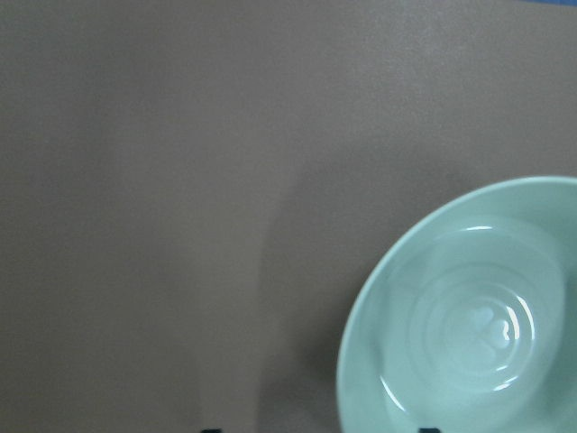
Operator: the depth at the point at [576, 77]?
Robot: about 20.8 cm
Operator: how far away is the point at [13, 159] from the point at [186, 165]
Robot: about 7.9 cm
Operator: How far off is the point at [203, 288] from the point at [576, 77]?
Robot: about 21.0 cm
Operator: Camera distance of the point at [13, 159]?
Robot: about 19.1 cm
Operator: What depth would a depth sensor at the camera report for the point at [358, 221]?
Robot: about 20.2 cm
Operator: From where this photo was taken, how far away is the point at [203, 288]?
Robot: about 19.4 cm
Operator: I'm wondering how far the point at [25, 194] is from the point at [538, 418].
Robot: about 26.5 cm
